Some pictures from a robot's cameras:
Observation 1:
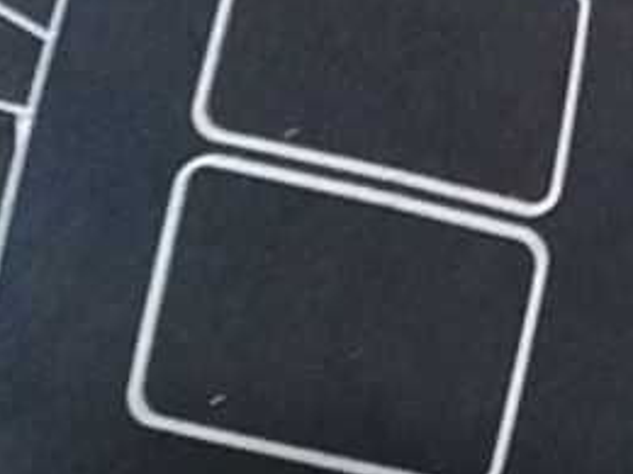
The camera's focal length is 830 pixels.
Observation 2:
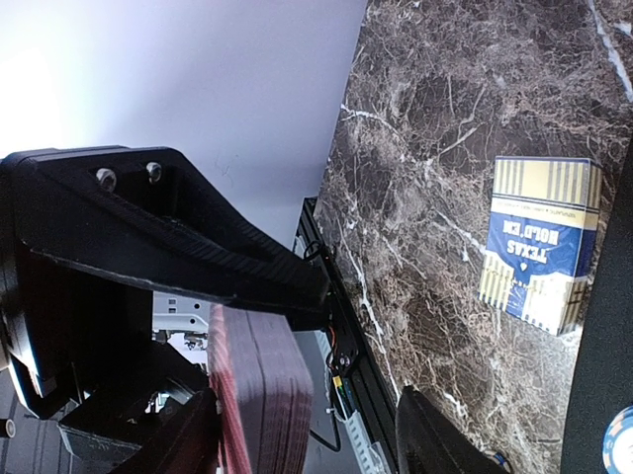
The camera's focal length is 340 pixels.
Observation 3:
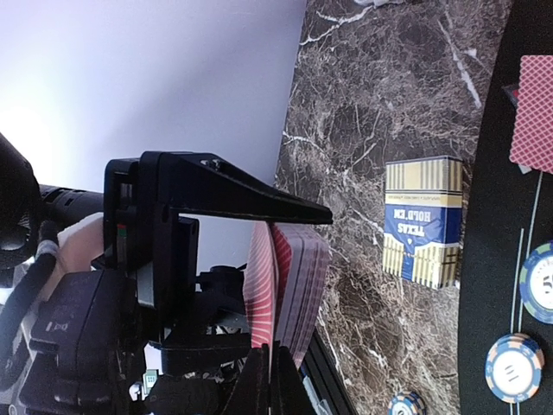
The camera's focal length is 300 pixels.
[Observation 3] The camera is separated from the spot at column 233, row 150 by 56.2 cm.
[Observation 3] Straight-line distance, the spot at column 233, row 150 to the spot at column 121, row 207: 45.8 cm.
